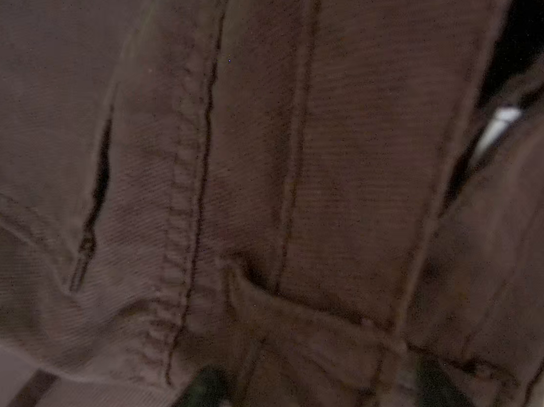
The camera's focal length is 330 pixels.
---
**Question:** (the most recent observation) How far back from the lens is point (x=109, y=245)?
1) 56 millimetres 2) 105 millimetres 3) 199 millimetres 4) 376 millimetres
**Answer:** 2) 105 millimetres

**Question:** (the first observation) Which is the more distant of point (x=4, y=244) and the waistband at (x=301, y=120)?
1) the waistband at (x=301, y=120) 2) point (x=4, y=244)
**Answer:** 2) point (x=4, y=244)

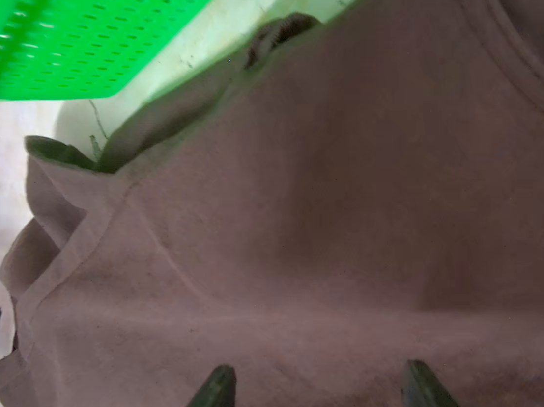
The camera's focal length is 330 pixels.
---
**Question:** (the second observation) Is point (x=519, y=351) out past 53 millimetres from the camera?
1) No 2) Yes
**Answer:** 2) Yes

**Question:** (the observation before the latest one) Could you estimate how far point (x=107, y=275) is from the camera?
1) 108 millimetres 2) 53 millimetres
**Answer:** 1) 108 millimetres

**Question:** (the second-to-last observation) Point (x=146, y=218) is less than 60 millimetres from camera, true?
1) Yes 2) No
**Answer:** 2) No

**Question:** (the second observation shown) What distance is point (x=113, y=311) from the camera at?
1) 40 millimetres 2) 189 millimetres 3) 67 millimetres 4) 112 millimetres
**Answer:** 2) 189 millimetres

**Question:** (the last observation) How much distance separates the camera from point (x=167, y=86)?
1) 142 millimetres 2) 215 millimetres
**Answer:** 2) 215 millimetres

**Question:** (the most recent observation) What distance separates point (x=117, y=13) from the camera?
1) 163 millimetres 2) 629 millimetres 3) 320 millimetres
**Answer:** 1) 163 millimetres

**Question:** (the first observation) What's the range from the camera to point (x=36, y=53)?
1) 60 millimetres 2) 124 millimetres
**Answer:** 2) 124 millimetres

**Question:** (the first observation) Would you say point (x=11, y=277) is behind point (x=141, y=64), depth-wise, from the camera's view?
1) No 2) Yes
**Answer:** 2) Yes

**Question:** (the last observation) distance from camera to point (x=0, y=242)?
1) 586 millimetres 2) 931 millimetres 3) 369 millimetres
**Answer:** 3) 369 millimetres

